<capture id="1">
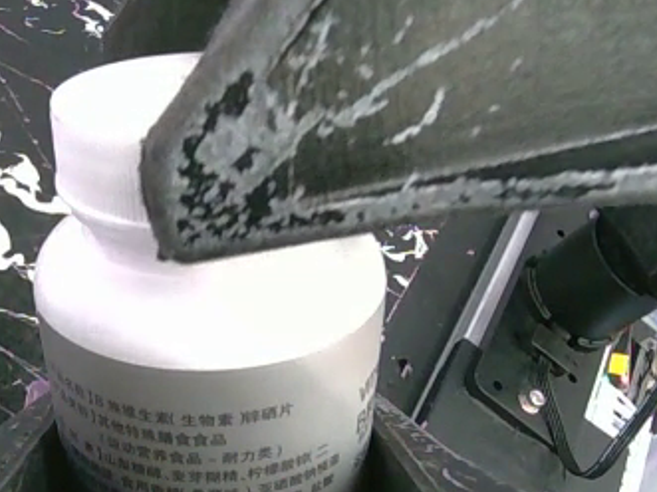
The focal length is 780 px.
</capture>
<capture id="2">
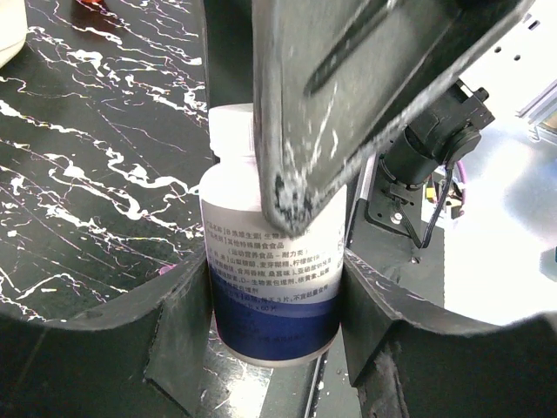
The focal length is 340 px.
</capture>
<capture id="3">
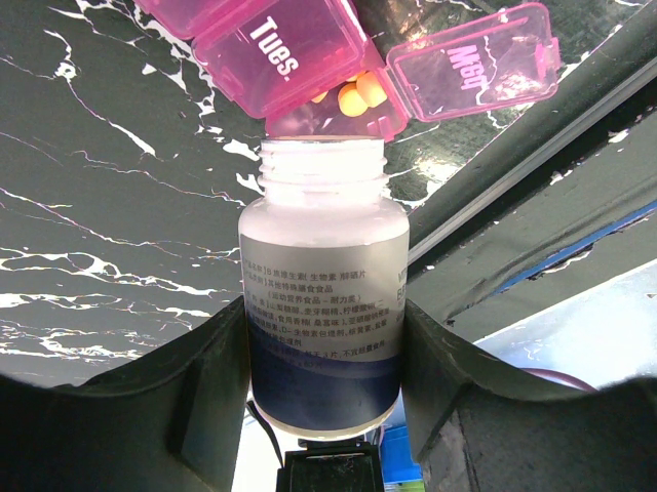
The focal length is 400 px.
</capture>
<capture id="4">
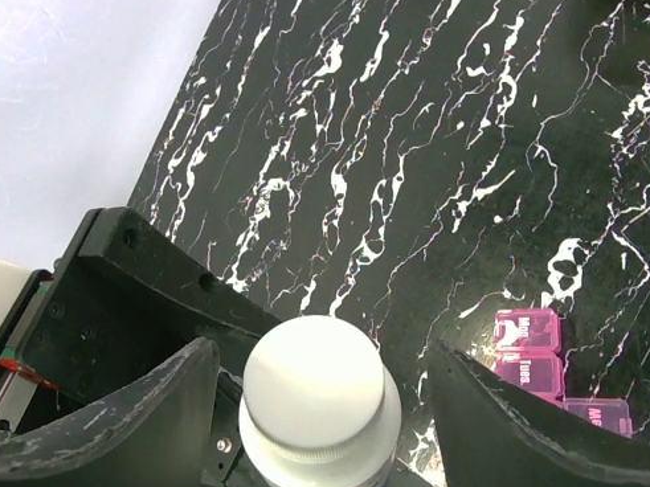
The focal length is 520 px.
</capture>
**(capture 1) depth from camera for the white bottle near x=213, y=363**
Estimated at 89 mm.

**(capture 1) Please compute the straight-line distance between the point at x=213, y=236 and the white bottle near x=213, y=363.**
Just about 24 mm.

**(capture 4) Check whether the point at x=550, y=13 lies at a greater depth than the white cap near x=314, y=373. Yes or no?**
Yes.

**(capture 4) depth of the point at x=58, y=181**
Approximately 663 mm.

